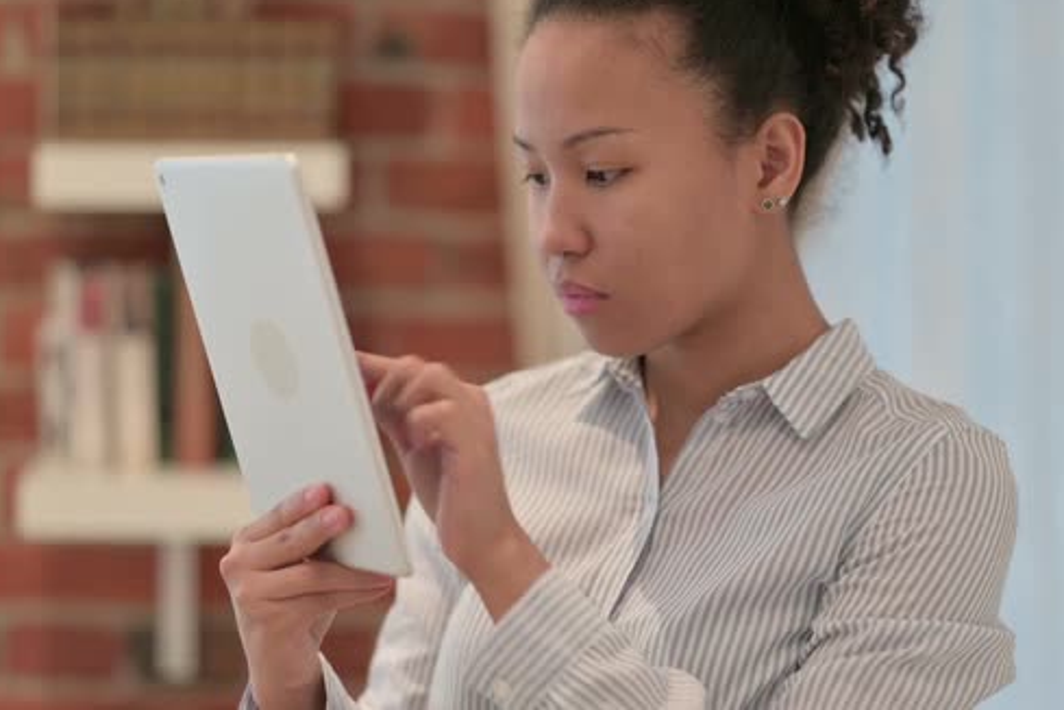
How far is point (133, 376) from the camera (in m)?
3.995
